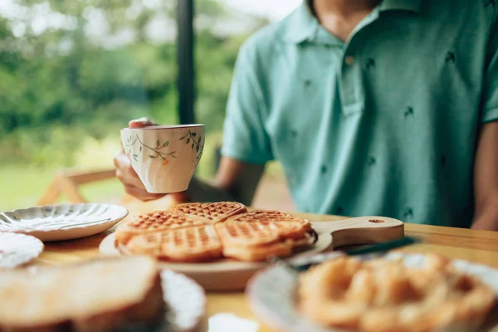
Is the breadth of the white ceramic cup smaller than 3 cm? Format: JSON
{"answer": false}
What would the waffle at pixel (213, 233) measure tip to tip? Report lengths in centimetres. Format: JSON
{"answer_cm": 18.5}
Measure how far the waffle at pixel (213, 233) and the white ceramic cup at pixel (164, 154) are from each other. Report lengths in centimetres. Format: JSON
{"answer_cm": 10.2}
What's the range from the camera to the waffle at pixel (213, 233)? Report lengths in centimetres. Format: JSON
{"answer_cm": 66.3}
